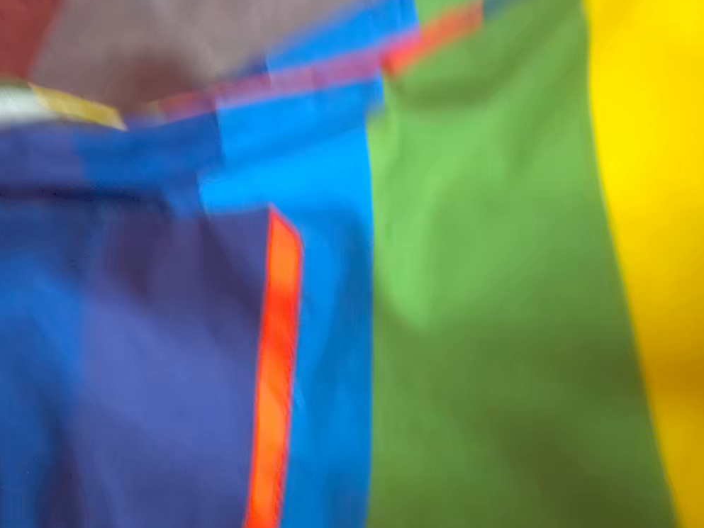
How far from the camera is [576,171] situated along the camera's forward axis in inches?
5.21

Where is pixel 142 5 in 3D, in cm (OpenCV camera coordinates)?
(-15.9, -18.4, 34.5)

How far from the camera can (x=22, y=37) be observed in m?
0.467

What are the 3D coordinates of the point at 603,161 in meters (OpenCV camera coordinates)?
(0.055, -0.021, 0.131)

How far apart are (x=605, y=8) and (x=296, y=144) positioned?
0.096 metres

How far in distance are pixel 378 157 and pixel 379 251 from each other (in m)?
0.033

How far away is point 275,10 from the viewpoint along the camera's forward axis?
0.869ft

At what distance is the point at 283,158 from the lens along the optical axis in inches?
7.41

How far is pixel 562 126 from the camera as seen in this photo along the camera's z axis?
5.42 inches

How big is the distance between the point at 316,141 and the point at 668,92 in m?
0.100

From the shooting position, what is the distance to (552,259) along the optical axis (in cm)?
12.9

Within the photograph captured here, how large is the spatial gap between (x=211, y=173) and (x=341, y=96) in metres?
0.058

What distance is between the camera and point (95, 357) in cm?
14.2

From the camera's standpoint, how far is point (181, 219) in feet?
0.573

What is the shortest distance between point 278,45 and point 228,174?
93mm

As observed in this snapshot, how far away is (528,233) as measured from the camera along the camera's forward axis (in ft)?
0.434

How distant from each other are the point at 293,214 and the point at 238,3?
0.578 ft

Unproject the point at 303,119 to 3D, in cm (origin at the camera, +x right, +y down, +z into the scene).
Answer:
(-2.1, -5.3, 19.2)
